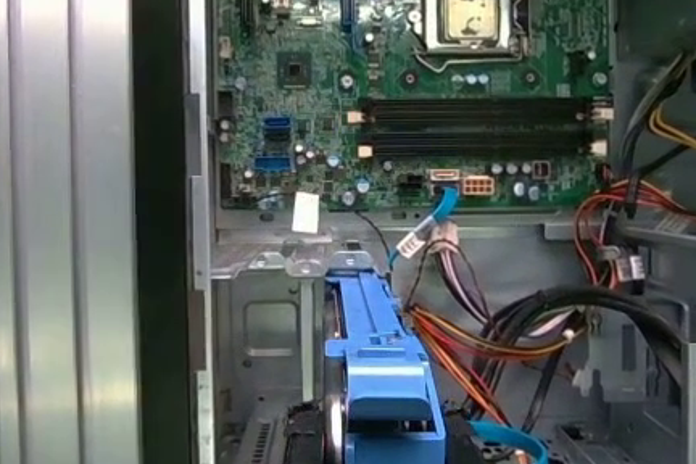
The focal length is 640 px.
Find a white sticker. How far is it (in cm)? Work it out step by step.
Position in the image: (305, 203)
Edge pixels: (304, 233), (307, 193)
Size in the image = sqrt((307 - 304)^2 + (233 - 193)^2) = 40 px
Actual size ≈ 2.3 cm
Depth = focal length * actual size / size in the image = 640 * 2.3 / 40 = 36.8 cm
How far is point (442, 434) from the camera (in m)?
0.13
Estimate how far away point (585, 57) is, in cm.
39.1
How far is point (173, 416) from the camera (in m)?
0.24
